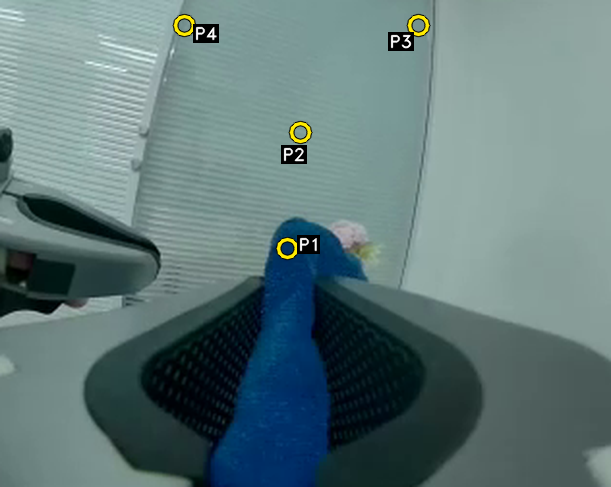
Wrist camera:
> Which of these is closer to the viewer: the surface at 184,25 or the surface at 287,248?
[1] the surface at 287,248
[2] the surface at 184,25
[1] the surface at 287,248
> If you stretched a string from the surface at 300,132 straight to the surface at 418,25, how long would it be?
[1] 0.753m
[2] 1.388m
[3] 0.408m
[1] 0.753m
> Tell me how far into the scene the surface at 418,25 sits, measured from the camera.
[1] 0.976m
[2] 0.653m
[1] 0.976m
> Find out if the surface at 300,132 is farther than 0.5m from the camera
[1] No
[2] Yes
[2] Yes
